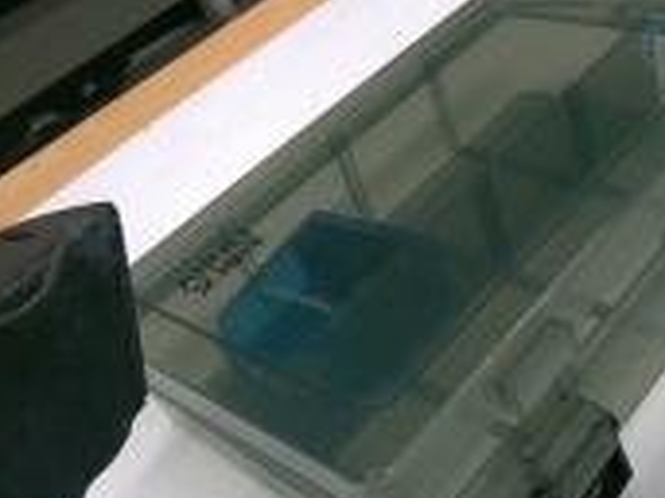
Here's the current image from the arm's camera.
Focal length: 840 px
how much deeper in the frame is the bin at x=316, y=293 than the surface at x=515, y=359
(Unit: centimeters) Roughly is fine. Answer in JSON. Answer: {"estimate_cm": 9}
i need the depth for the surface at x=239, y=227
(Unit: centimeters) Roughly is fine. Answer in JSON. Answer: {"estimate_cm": 27}
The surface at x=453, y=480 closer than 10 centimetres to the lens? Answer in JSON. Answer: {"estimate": false}
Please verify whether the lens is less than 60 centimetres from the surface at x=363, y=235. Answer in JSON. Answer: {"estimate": true}
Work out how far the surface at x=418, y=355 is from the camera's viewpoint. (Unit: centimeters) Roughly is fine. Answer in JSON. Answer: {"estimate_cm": 24}
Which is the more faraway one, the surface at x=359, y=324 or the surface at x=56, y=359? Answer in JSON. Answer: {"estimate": "surface at x=359, y=324"}
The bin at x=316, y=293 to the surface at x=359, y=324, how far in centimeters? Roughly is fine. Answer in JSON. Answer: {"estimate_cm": 3}
